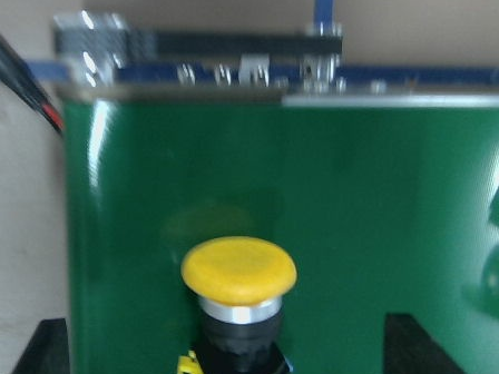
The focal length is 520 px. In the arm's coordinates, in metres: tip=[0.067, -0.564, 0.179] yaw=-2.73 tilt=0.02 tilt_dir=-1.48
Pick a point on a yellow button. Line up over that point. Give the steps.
Yellow button: at (234, 271)
Going straight down, the gripper lands at: (200, 203)
Gap right in the image ≈ 0.010 m
Gap up in the image ≈ -0.003 m
Image right, in the arm's axes = (cos(yaw), sin(yaw)) = (cos(-2.73), sin(-2.73)) = (-0.916, -0.400)
Image up, in the arm's axes = (-sin(yaw), cos(yaw)) = (0.400, -0.916)
Move = gap right · image right + gap up · image up = 0.010 · (-0.916, -0.400) + (-0.003) · (0.400, -0.916) = (-0.010, -0.001) m
Goal = tip + move = (0.067, -0.564) + (-0.010, -0.001) = (0.057, -0.565) m
Distance to move = √((-0.010)² + (-0.001)²) = 0.010 m
Lined up already (within 0.02 m)? 0.010 < 0.02, so yes
